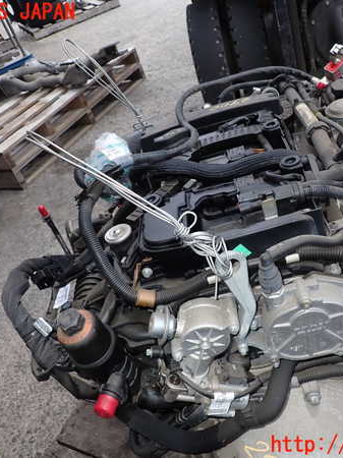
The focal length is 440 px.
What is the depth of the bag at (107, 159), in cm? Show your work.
Endpoints: (109, 132), (109, 201)
Actual span ≈ 11.0 cm
Span in the image = 201 − 132 = 69 px
Depth = focal length × actual span / span in the image = 440 × 11.0 / 69 = 70.1 cm
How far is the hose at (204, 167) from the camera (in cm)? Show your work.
Endpoints: (133, 167), (295, 154)
Actual span ≈ 23.9 cm
Span in the image = √((295 − 133)² + (167 − 154)²) = 163 px
Depth = focal length × actual span / span in the image = 440 × 23.9 / 163 = 64.5 cm
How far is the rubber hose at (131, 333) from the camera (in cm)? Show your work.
Endpoints: (117, 325), (152, 339)
Actual span ≈ 5.0 cm
Span in the image = √((152 − 117)² + (339 − 325)²) = 38 px
Depth = focal length × actual span / span in the image = 440 × 5.0 / 38 = 57.9 cm
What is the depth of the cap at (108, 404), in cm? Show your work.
Endpoints: (93, 405), (118, 405)
Actual span ≈ 3.3 cm
Span in the image = 118 − 93 = 25 px
Depth = focal length × actual span / span in the image = 440 × 3.3 / 25 = 58.1 cm
